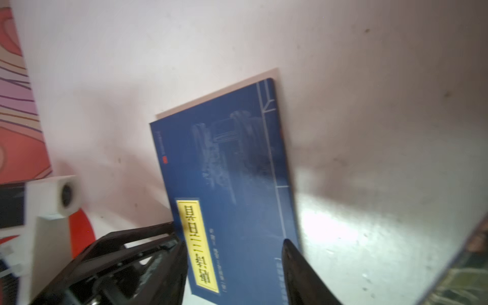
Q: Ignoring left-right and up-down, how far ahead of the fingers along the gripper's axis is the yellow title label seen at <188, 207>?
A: Around 0.074 metres forward.
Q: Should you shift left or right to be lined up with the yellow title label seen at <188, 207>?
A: Going by the photo, left.
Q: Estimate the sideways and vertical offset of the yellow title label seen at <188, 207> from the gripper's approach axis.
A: Move the gripper 0.052 metres left and 0.041 metres down.
